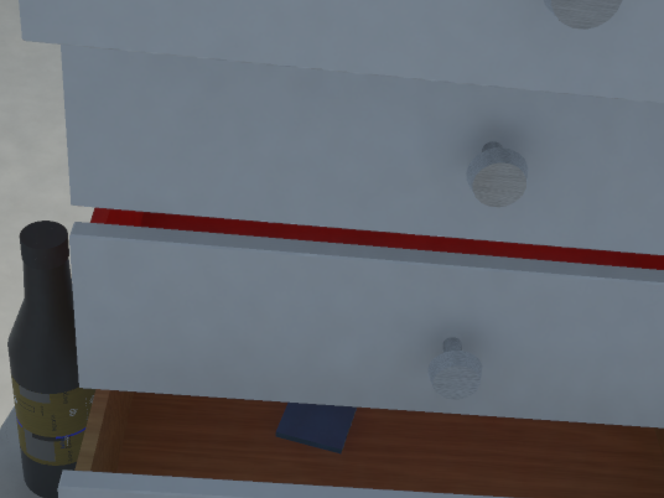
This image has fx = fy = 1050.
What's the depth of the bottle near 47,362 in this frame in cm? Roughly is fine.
71 cm.
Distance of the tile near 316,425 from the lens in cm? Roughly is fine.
71 cm.
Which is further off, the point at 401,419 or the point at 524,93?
The point at 401,419.
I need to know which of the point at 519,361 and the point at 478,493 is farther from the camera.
The point at 478,493.
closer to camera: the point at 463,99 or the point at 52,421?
The point at 463,99.
